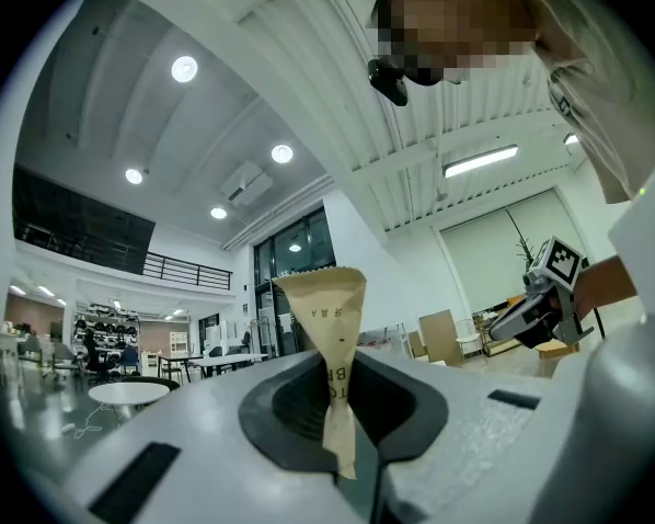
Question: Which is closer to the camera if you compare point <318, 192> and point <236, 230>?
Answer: point <318, 192>

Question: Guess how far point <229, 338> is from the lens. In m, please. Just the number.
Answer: 5.37

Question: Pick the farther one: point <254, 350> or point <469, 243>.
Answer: point <254, 350>

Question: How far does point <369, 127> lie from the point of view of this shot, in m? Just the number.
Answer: 1.40

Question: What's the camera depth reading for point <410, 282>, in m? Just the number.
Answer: 3.17

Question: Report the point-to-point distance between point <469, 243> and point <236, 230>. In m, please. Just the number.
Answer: 8.18

